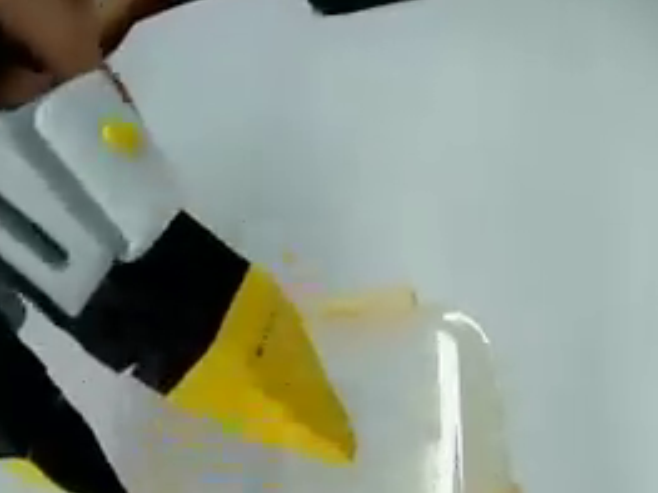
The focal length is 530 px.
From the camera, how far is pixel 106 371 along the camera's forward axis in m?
0.278

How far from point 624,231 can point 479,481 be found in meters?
0.151

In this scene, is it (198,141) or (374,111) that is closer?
(374,111)

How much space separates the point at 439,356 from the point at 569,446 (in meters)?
0.071

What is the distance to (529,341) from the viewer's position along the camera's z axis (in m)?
0.222

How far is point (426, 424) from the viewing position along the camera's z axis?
21.3cm

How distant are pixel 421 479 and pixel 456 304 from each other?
0.278 ft

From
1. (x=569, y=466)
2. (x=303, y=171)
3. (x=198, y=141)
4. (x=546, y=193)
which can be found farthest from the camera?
(x=198, y=141)

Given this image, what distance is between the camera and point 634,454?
180 mm

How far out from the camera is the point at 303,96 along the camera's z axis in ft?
1.212

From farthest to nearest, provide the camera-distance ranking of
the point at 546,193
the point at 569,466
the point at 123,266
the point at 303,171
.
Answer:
the point at 303,171, the point at 546,193, the point at 569,466, the point at 123,266

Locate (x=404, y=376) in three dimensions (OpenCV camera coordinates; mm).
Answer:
(33, 58, 228)

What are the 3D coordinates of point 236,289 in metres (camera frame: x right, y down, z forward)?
(-0.018, 0.008, 0.103)

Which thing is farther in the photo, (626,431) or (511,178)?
(511,178)

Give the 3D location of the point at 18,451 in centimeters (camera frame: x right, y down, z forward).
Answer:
(-10.0, 5.6, 13.6)

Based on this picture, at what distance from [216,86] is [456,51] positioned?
0.612 feet

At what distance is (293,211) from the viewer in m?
0.304

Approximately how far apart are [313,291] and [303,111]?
14.9 centimetres

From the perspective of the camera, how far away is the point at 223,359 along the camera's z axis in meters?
0.100

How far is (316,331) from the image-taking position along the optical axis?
9.99 inches

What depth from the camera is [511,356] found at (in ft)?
0.723
